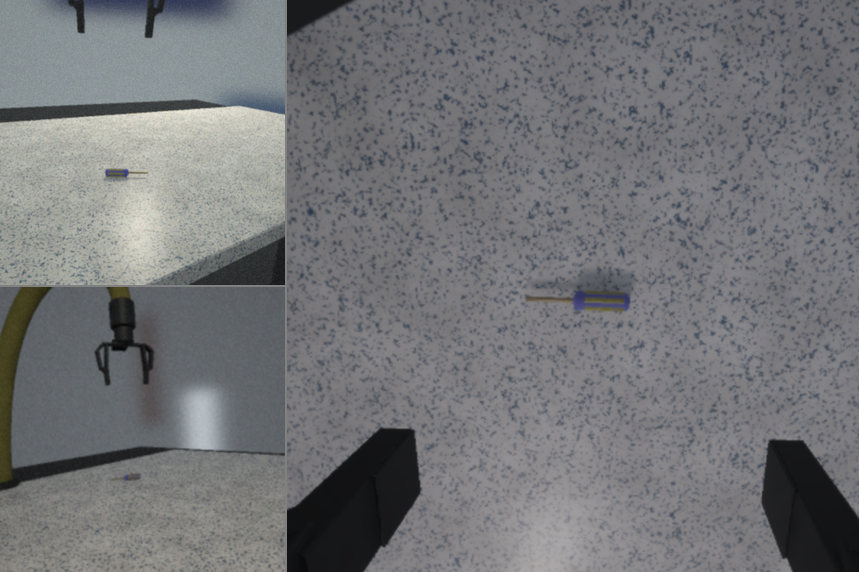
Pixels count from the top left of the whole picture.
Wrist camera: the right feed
From the tips of the fingers, how far is it to the screwdriver at pixel <592, 300>?
[A] 41.6 cm
[B] 25.7 cm
[C] 67.3 cm
B
